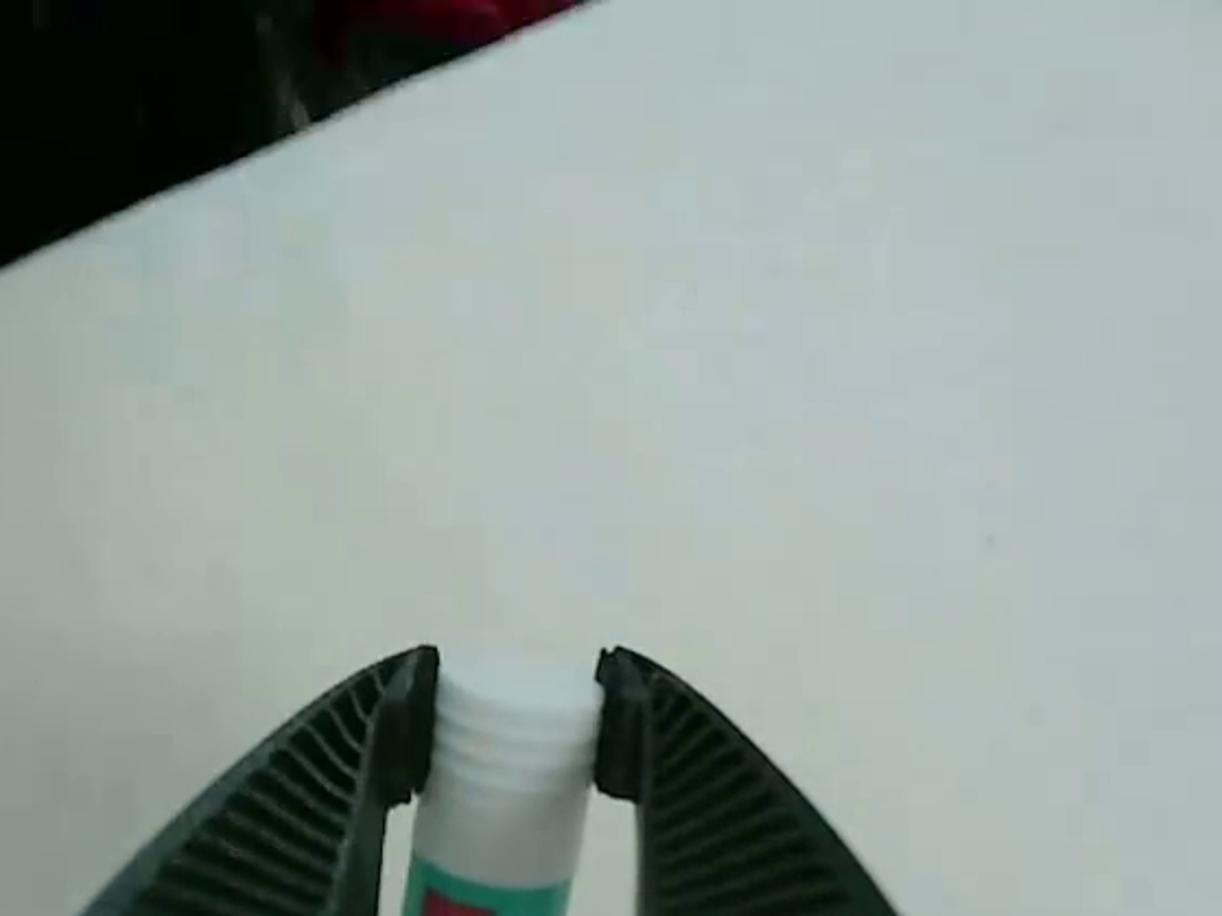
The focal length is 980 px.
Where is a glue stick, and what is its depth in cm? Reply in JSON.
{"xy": [490, 875], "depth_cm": 12.8}
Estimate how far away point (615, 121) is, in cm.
37.0
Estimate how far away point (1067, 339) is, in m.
0.342
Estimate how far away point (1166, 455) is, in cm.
33.0
